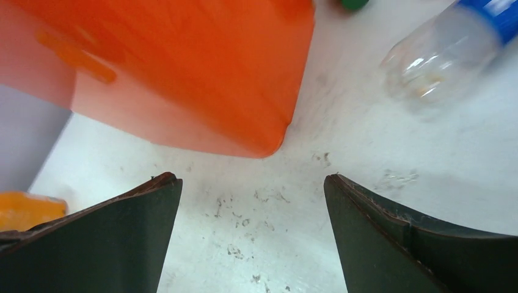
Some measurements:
### Would denying that the orange bottle seen at column 189, row 64 is to the left of the blue label seen at column 504, row 24 be a mistake? Answer in JSON.
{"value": "yes"}

### If you rotated the image a half turn, which side of the blue label seen at column 504, row 24 would the orange bottle seen at column 189, row 64 be on, right or left? Answer in JSON.
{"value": "right"}

